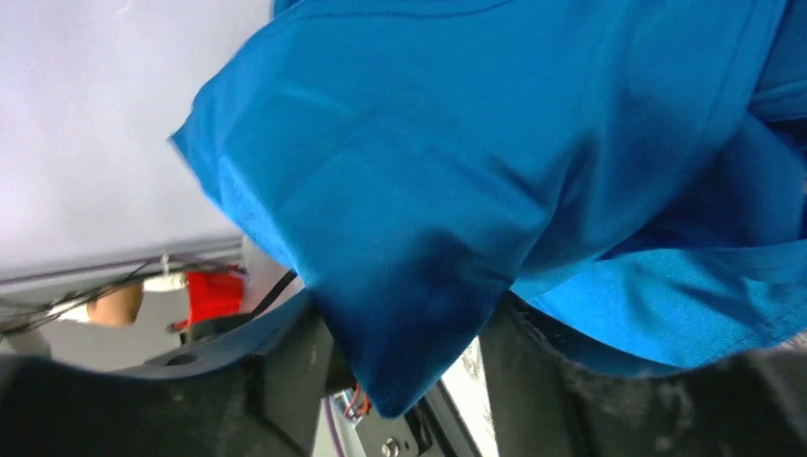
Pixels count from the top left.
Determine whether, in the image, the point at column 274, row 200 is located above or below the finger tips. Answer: above
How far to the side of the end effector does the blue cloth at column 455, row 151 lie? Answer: right 1.3 cm
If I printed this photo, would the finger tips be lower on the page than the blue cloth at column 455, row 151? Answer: yes
